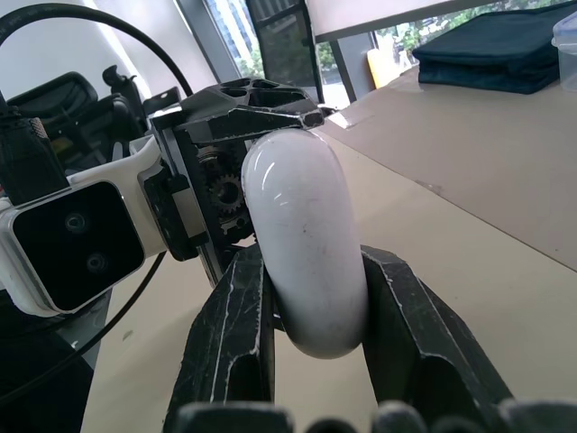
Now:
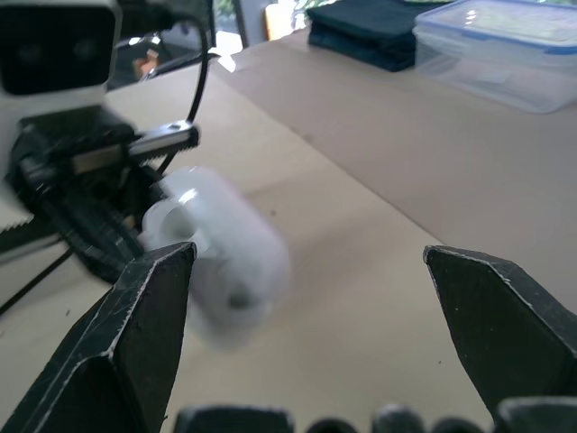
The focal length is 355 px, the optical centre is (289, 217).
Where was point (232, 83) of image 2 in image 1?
[345, 140]
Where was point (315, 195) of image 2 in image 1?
[459, 259]
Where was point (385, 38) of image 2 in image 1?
[513, 59]
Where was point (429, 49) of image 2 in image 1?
[575, 58]
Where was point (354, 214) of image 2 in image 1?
[514, 282]
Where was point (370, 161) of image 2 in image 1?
[522, 210]
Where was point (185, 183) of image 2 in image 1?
moved
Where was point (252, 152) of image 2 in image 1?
[377, 213]
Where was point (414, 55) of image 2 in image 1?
[557, 68]
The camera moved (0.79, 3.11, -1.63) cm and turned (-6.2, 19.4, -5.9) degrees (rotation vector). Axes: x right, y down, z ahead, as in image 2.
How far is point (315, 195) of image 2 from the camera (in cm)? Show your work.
Same point in image 1: (459, 259)
Lens distortion: small
Without the rotation = (459, 259) rotated by (6.2, -19.4, 5.9) degrees = (324, 228)
Disparity in y = 228 - 195 = 33 px
Pixels from centre = 228 - 217 = 11 px
Depth = (focal length * move down - pixels from centre * move ahead) / disparity = (355 * 3.11 - 11 * (-1.63)) / 33 = (1104.05 - (-17.93)) / 33 = 1121.98 / 33 = 34.0 cm
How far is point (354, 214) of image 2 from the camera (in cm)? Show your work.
Same point in image 1: (514, 282)
Lens distortion: small
Without the rotation = (514, 282) rotated by (6.2, -19.4, 5.9) degrees = (364, 251)
Disparity in y = 251 - 214 = 37 px
Pixels from centre = 251 - 217 = 34 px
Depth = (focal length * move down - pixels from centre * move ahead) / disparity = (355 * 3.11 - 34 * (-1.63)) / 37 = (1104.05 - (-55.42)) / 37 = 1159.47 / 37 = 31.3 cm
